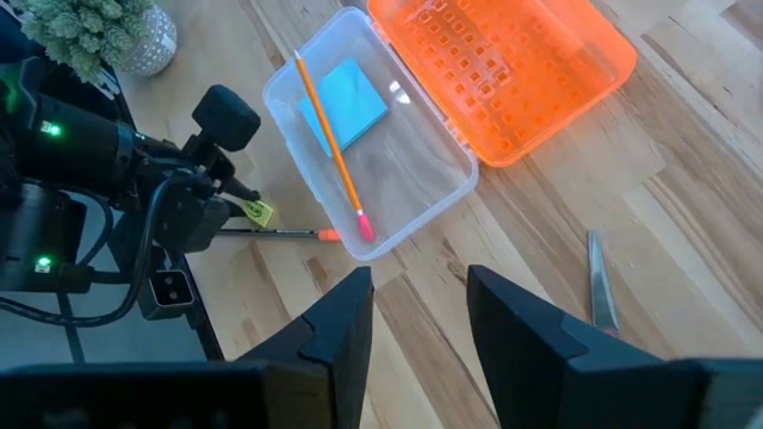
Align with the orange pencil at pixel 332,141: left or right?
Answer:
Left
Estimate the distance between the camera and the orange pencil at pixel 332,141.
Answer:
0.376 m
